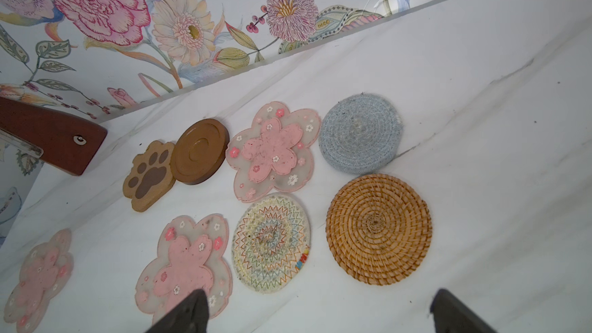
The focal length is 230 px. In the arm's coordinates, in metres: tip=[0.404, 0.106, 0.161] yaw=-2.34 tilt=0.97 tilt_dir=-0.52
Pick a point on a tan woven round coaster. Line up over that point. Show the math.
Tan woven round coaster: at (379, 225)
Spot straight below the gripper: (367, 297)
Error right in the picture ≈ 0.019 m
Error up in the picture ≈ 0.063 m
Picture right, in the arm's axes = (cos(yaw), sin(yaw)) = (cos(-2.34), sin(-2.34)) = (-0.696, -0.718)
Picture up, in the arm's axes = (-sin(yaw), cos(yaw)) = (0.718, -0.696)
Move = error right × picture right + error up × picture up = 0.019 × (-0.696, -0.718) + 0.063 × (0.718, -0.696) = (0.032, -0.057) m
Target = tip + move = (0.404, 0.106) + (0.032, -0.057) = (0.436, 0.049) m
Distance to move = √(0.032² + (-0.057)²) = 0.065 m
Lined up to begin with (within 0.02 m)? 0.065 ≥ 0.02, so no
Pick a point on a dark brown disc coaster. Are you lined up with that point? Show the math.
Dark brown disc coaster: at (200, 148)
Spot straight below the gripper: (367, 297)
Error right in the picture ≈ -0.248 m
Error up in the picture ≈ 0.206 m
Picture right, in the arm's axes = (cos(yaw), sin(yaw)) = (cos(-2.34), sin(-2.34)) = (-0.696, -0.718)
Picture up, in the arm's axes = (-sin(yaw), cos(yaw)) = (0.718, -0.696)
Move = error right × picture right + error up × picture up = -0.248 × (-0.696, -0.718) + 0.206 × (0.718, -0.696) = (0.321, 0.035) m
Target = tip + move = (0.404, 0.106) + (0.321, 0.035) = (0.725, 0.141) m
Distance to move = √(0.321² + 0.035²) = 0.323 m
Lined up (within 0.02 m)? 0.323 ≥ 0.02, so no
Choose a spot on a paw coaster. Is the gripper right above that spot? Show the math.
Paw coaster: at (150, 179)
Spot straight below the gripper: (367, 297)
Error right in the picture ≈ -0.348 m
Error up in the picture ≈ 0.170 m
Picture right, in the arm's axes = (cos(yaw), sin(yaw)) = (cos(-2.34), sin(-2.34)) = (-0.696, -0.718)
Picture up, in the arm's axes = (-sin(yaw), cos(yaw)) = (0.718, -0.696)
Move = error right × picture right + error up × picture up = -0.348 × (-0.696, -0.718) + 0.170 × (0.718, -0.696) = (0.364, 0.132) m
Target = tip + move = (0.404, 0.106) + (0.364, 0.132) = (0.768, 0.238) m
Distance to move = √(0.364² + 0.132²) = 0.387 m
Lined up (within 0.02 m)? 0.387 ≥ 0.02, so no
